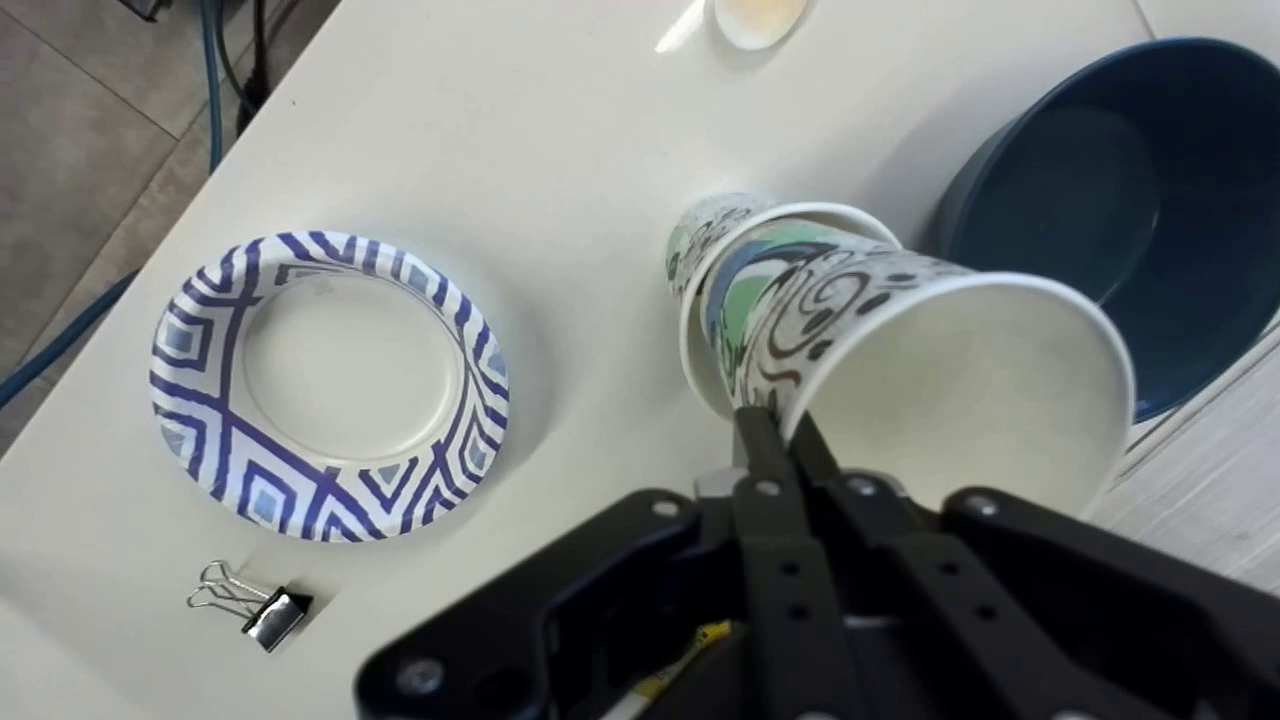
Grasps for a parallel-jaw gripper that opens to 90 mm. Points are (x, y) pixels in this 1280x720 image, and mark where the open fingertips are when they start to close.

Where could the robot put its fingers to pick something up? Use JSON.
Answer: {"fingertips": [[241, 589], [313, 627]]}

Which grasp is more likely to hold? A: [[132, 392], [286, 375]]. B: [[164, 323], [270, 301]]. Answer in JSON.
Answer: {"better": "A", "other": "slips"}

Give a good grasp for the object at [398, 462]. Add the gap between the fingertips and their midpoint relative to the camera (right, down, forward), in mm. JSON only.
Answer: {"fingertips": [[163, 286], [270, 336]], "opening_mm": 47, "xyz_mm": [-191, -24, 328]}

